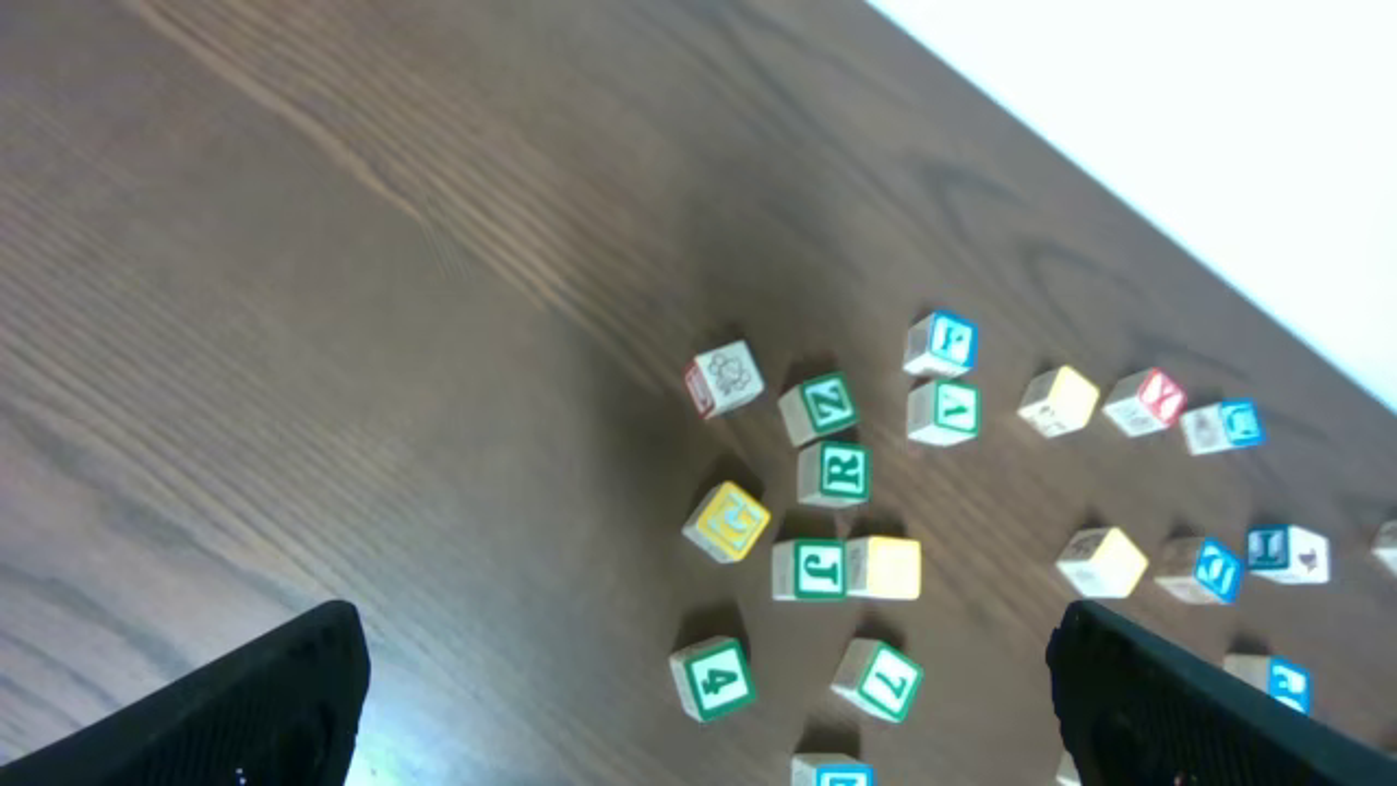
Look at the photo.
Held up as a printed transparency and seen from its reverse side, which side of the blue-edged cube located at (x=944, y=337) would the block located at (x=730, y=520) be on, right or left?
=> right
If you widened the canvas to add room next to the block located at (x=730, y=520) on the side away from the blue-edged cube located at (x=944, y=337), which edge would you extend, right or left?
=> left
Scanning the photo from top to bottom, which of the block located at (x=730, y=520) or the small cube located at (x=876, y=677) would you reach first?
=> the block
